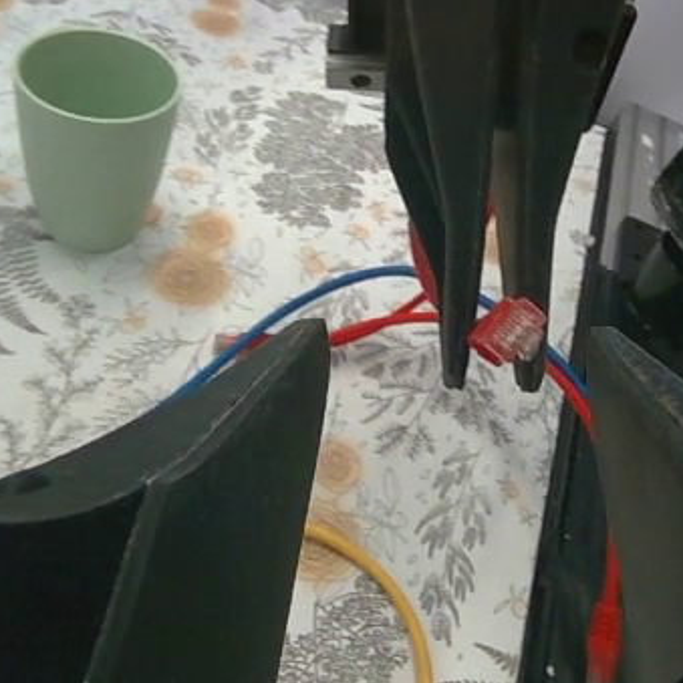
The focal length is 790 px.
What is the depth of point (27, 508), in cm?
6.2
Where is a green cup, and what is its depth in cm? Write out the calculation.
Position in the image: (99, 95)
Endpoints: (97, 31), (97, 250)
Size in pixels = 250 - 31 = 219 px
Real size: about 11.8 cm
Distance = focal length * real size / size in pixels = 790 * 11.8 / 219 = 42.6 cm
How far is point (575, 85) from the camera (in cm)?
16.9
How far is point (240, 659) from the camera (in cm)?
9.6
